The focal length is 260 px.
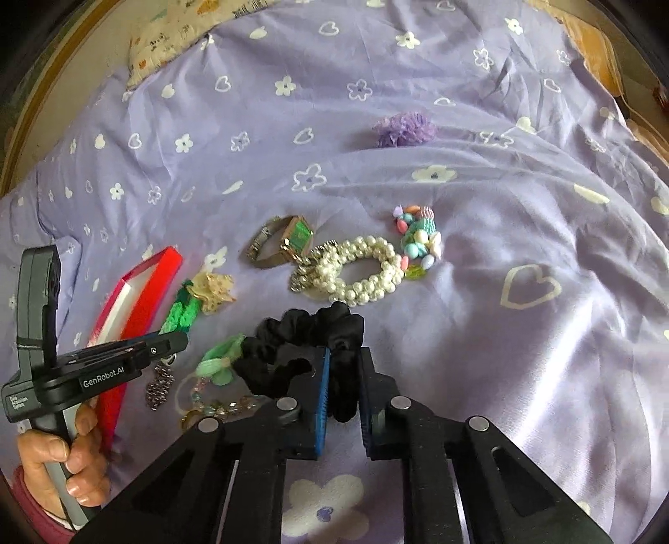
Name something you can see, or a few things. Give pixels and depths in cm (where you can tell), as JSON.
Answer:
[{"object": "flowered sheet", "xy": [523, 209], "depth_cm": 14.9}, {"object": "beaded strand", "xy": [213, 404]}, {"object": "pearl bracelet", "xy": [356, 272]}, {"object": "black scrunchie", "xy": [310, 339], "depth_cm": 13.5}, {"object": "mint tie", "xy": [220, 362]}, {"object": "purple scrunchie", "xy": [404, 130], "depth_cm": 25.2}]

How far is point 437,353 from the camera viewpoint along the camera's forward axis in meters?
0.123

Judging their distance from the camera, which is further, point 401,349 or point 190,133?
point 190,133

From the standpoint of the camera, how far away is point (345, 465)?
100mm

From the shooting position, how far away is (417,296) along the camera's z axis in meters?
0.150

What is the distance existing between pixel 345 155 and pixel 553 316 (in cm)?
28.0

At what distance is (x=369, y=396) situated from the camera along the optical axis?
83mm

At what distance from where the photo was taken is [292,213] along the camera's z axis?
0.822 ft

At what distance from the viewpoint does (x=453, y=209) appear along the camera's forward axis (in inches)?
6.85

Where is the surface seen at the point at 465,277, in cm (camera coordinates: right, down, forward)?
(7.8, -0.6, 14.7)

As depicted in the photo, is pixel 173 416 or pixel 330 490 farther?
pixel 173 416

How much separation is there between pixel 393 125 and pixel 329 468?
0.328 metres

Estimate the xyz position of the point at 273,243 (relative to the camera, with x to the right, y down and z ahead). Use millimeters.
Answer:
(-62, -41, 233)

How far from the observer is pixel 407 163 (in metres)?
0.241

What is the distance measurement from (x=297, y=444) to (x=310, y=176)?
28.4 centimetres

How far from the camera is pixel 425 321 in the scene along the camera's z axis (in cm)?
13.7

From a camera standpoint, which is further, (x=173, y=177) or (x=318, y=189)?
(x=173, y=177)

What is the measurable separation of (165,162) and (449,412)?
630 millimetres
